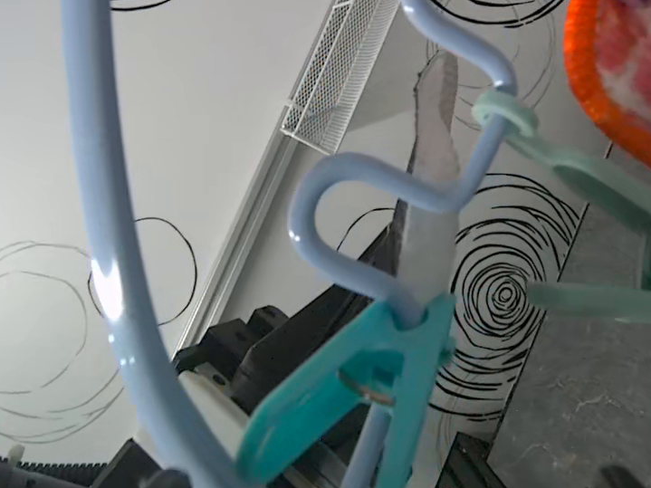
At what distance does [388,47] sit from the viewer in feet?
2.44

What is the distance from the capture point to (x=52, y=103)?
68.0 centimetres

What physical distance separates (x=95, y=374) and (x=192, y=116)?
292 millimetres

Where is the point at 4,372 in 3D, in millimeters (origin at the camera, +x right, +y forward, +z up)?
(-341, 733, -120)

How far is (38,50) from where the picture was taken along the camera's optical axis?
0.67 m

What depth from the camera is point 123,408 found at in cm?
76.8

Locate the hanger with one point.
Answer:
(107,284)

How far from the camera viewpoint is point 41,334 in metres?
0.73

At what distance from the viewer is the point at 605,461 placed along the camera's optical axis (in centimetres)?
61.8

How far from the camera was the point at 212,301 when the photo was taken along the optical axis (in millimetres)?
749

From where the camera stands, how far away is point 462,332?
84.2 centimetres

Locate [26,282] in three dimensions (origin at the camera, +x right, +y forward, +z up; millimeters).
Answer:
(-318, 716, -30)
